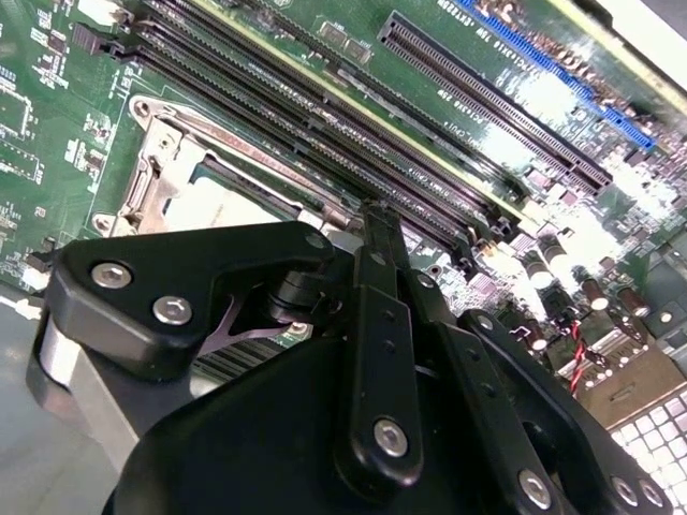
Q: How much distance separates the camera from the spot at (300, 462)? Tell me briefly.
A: 2.4 in.
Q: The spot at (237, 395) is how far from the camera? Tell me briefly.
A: 2.6 in, roughly.
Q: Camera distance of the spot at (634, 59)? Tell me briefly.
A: Roughly 2.7 in from the viewpoint.
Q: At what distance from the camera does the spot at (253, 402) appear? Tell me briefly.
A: Somewhere near 2.6 in.
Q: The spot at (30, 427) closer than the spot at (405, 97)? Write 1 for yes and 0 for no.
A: 0
